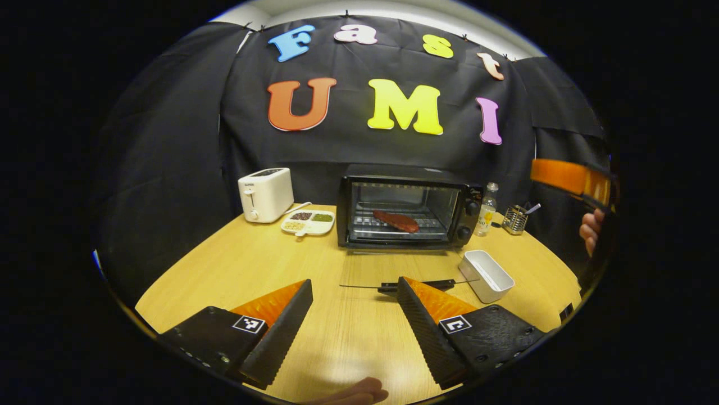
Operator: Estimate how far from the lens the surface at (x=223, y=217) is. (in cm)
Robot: 64.8 centimeters
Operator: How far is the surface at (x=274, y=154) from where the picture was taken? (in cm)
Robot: 64.7 centimeters
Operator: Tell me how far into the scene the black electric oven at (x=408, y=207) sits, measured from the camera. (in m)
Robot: 0.547 meters
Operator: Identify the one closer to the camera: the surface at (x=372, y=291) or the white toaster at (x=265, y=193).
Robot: the surface at (x=372, y=291)
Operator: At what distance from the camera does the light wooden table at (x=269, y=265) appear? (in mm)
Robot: 327 millimeters
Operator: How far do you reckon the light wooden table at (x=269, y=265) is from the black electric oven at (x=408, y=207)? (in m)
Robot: 0.431 meters
